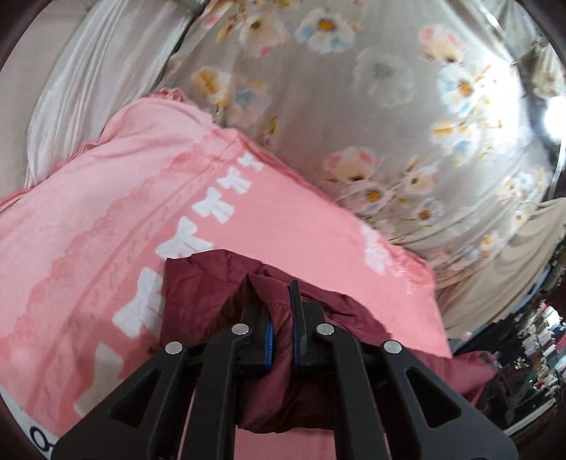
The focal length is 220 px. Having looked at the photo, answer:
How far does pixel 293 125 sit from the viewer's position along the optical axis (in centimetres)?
65.2

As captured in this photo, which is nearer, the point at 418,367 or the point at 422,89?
the point at 418,367

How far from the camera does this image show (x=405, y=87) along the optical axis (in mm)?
478

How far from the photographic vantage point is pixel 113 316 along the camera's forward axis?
223 millimetres

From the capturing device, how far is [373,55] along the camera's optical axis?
0.435 m

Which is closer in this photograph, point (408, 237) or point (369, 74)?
point (369, 74)

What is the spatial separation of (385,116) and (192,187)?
1.969 ft

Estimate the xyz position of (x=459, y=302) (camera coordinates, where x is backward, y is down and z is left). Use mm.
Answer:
(-903, 425, -1026)

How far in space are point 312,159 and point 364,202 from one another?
292 mm

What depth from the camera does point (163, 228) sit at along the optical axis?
367 millimetres

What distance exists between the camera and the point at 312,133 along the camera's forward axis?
65.4cm

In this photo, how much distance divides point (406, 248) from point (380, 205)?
0.300 m

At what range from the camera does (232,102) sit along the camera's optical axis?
623 mm

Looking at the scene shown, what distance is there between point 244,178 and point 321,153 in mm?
273

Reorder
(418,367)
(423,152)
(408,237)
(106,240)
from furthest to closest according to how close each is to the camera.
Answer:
(408,237) > (423,152) > (106,240) > (418,367)

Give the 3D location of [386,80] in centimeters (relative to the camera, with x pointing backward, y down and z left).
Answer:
(-47.9, -44.1, -30.6)

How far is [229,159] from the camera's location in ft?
2.108

